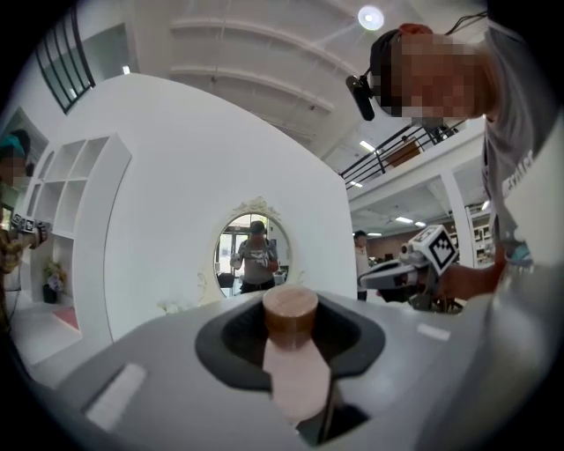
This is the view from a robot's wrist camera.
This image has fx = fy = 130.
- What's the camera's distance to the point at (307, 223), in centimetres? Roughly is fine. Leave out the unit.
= 102
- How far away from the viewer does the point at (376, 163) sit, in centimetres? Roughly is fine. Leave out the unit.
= 298
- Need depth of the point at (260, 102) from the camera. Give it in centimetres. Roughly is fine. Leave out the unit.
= 375
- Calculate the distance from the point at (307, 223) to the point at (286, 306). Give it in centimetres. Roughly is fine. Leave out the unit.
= 96
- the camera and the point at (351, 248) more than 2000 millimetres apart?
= no
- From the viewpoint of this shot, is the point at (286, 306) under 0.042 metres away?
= no
